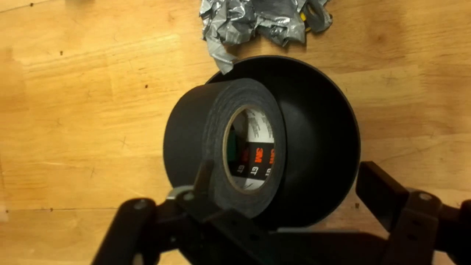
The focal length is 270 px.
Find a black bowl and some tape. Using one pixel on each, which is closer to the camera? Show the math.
Black bowl: at (322, 133), depth ≈ 30.2 cm
Tape: at (225, 109), depth ≈ 21.6 cm
Comparison: 21.6 < 30.2
Closer to the camera: tape
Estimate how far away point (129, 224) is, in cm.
9.6
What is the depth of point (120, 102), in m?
0.369
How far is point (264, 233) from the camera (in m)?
0.087
